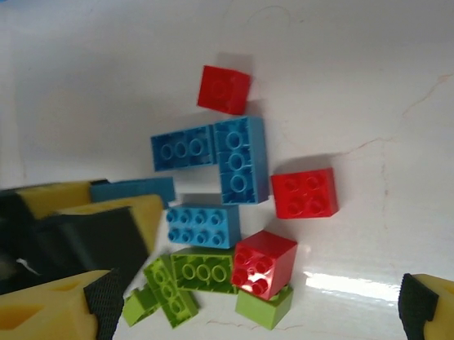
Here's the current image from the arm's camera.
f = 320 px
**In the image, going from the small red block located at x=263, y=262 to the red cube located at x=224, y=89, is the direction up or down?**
up

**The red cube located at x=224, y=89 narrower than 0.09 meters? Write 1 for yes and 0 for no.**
1

